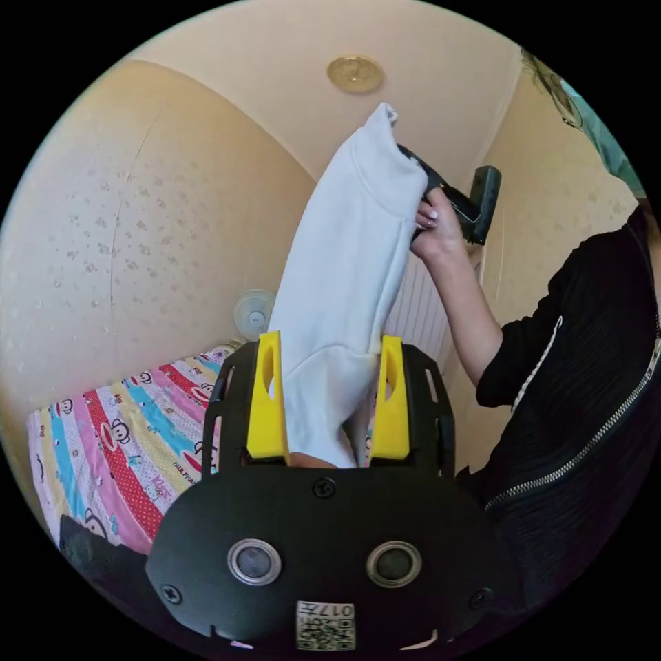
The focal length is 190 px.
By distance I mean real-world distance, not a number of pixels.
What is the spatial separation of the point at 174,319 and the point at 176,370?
0.366 metres

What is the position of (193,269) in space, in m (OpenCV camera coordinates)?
(-1.062, -0.511, 1.190)

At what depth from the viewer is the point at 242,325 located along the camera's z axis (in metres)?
1.423

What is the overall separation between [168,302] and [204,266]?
15.83 inches

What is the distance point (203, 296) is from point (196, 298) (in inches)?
2.65

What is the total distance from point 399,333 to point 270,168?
2469mm

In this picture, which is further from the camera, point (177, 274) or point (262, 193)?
point (262, 193)

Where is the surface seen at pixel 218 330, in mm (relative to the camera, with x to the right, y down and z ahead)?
(-1023, -63, 1554)

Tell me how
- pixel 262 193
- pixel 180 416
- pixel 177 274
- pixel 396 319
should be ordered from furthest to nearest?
pixel 396 319
pixel 262 193
pixel 177 274
pixel 180 416

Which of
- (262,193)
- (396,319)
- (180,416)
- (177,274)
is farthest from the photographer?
(396,319)

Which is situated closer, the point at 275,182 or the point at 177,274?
the point at 177,274

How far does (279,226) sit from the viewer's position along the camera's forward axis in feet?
6.414

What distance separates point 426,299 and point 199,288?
2.471 metres

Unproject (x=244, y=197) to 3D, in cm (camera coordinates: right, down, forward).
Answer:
(-81.6, -127.6, 138.8)

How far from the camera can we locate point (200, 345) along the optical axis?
1.394m

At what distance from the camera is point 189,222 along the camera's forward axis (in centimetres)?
103.1

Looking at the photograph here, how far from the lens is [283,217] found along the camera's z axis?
1.972 m

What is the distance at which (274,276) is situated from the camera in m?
2.116

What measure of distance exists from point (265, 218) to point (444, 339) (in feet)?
8.604

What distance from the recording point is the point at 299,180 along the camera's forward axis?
1.998 m

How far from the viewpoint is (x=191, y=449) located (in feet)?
1.974

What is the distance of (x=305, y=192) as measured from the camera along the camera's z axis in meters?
2.184
